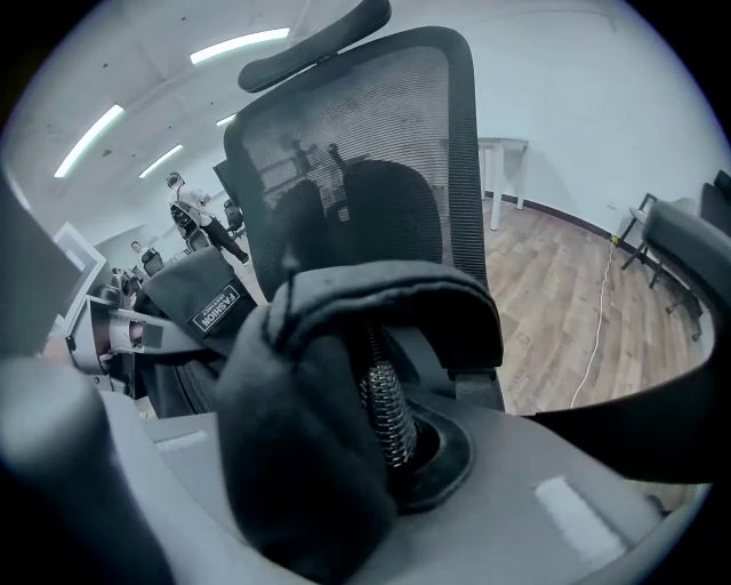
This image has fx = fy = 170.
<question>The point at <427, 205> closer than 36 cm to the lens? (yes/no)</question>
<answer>Yes.</answer>
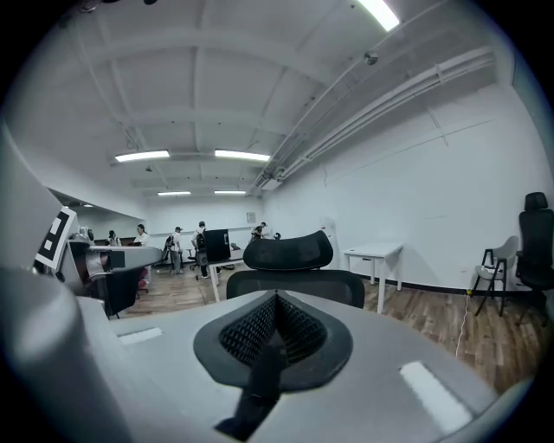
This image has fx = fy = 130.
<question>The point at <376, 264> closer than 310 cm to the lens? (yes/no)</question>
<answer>Yes.</answer>
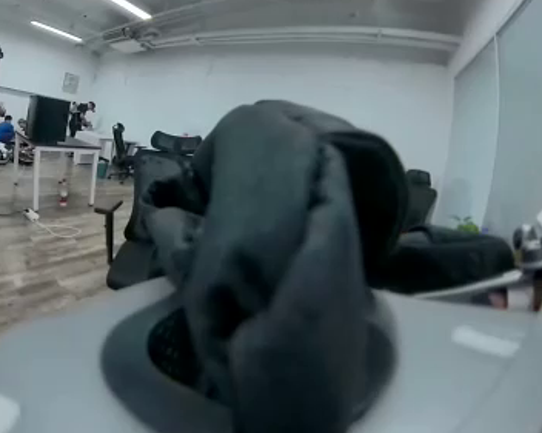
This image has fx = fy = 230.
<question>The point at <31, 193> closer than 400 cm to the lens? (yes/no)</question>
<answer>Yes.</answer>
